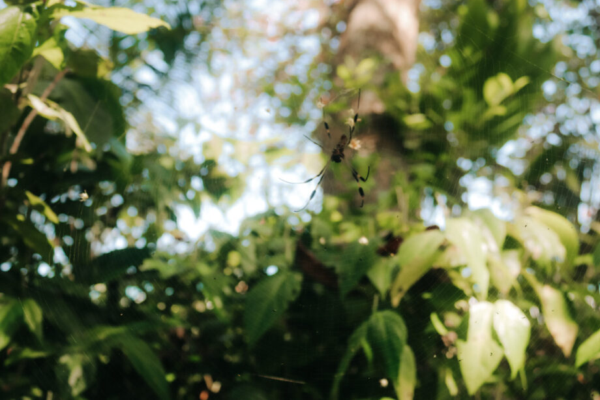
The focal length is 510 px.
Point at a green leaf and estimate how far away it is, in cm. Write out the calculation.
Location: (112, 17)
Endpoints: (55, 10), (168, 27)
Span in the image = sqrt((168 - 55)**2 + (27 - 10)**2) = 114 px
Actual span ~ 11.0 cm
Depth = focal length * actual span / span in the image = 510 * 11.0 / 114 = 49.2 cm
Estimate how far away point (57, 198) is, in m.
0.611
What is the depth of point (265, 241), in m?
0.639
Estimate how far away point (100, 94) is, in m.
0.565
